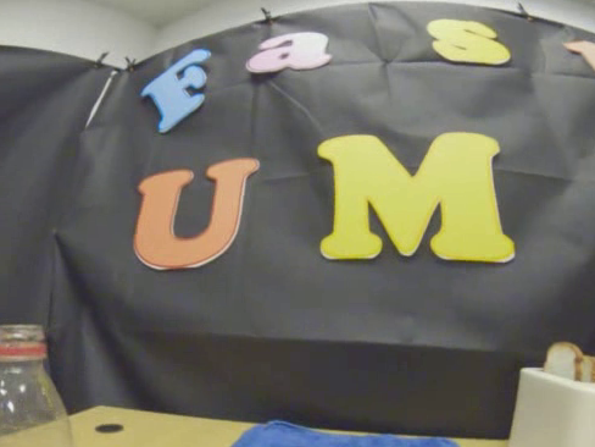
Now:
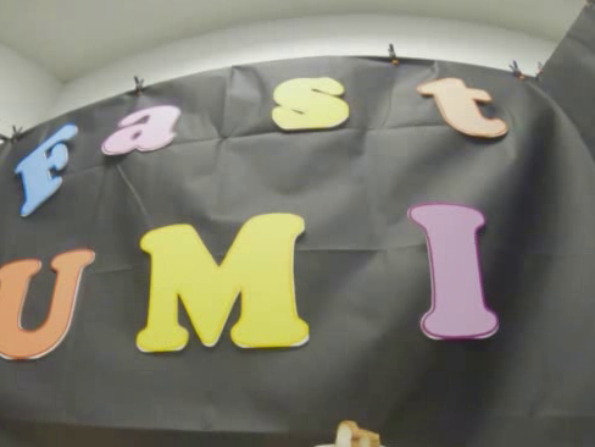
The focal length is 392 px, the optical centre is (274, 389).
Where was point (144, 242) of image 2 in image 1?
[322, 150]
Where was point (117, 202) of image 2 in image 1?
[278, 114]
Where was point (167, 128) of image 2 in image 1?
[319, 51]
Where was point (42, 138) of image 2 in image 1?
[166, 64]
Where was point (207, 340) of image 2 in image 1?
[405, 249]
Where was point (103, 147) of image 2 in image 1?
[247, 66]
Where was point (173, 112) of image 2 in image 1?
[320, 38]
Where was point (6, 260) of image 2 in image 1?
[149, 173]
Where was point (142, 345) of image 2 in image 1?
[327, 251]
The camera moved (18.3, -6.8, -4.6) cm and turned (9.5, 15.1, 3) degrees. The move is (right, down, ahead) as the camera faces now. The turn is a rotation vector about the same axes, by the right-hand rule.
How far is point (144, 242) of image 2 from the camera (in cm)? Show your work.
Same point in image 1: (322, 150)
Lens distortion: too large to triangulate
Depth by eye ≈ 82.6 cm
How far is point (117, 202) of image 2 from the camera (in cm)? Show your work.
Same point in image 1: (278, 114)
Lens distortion: too large to triangulate
Depth by eye ≈ 85.9 cm
